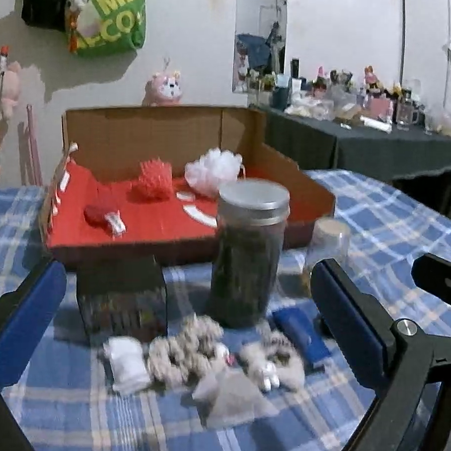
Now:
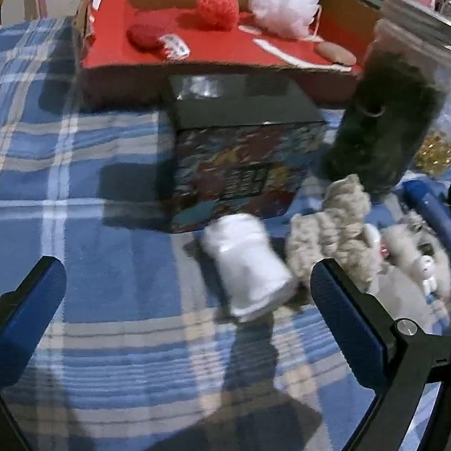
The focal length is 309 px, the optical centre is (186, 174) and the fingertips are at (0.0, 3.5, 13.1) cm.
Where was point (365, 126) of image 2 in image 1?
[224, 279]
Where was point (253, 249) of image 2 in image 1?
[128, 357]
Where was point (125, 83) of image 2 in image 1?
[75, 255]
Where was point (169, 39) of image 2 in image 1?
[111, 218]
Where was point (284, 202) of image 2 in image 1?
[161, 330]
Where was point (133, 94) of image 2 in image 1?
[80, 262]
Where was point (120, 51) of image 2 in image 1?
[77, 228]
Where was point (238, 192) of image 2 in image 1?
[123, 325]
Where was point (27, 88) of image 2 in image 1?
[14, 251]
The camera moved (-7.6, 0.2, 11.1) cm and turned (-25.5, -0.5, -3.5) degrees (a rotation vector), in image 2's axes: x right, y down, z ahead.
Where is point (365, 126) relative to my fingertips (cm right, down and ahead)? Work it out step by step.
Match in image 1: (224, 279)
Lens distortion: too large to triangulate
Depth ≈ 15.5 cm
Right of the camera ≈ 10.3 cm
Down from the camera ≈ -2.7 cm
From the fingertips = (right, down, depth) - fingertips = (10.3, -2.7, 15.5) - (0.0, 3.5, 13.1) = (10.3, -6.2, 2.4) cm
If I closed now, would that point be between the fingertips? no
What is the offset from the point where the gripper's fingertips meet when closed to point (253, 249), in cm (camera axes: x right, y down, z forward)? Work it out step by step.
Match in image 1: (128, 357)
Lens distortion: too large to triangulate
Depth ≈ 12.6 cm
Right of the camera ≈ 2.8 cm
Down from the camera ≈ 3.2 cm
From the fingertips = (right, down, depth) - fingertips = (2.8, 3.2, 12.6) - (0.0, 3.5, 13.1) = (2.8, -0.3, -0.5) cm
If I closed now, would that point be between the fingertips? maybe
